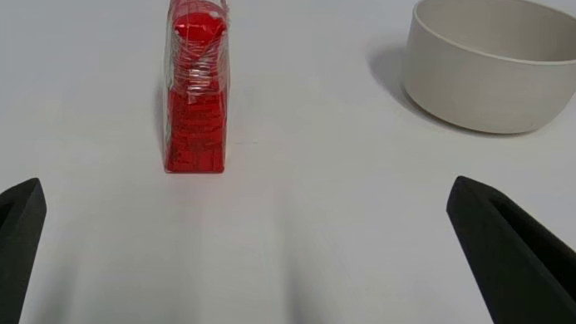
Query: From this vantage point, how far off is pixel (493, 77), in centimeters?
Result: 34.0 cm.
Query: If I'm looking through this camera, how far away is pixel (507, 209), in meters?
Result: 0.114 m.
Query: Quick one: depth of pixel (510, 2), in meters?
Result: 0.421 m.
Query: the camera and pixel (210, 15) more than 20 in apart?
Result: Nope.
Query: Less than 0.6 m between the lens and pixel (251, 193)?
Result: Yep.
